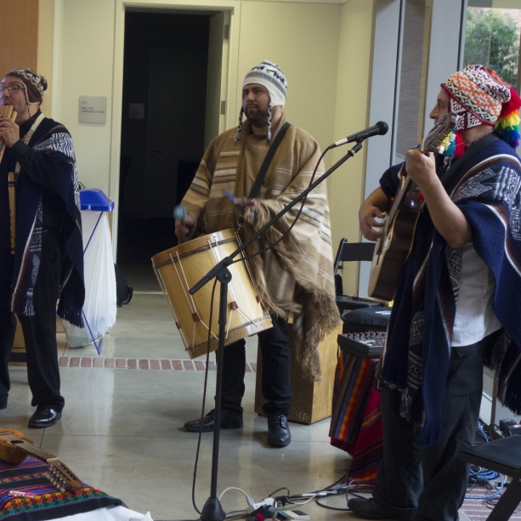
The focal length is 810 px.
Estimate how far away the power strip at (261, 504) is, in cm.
294.3
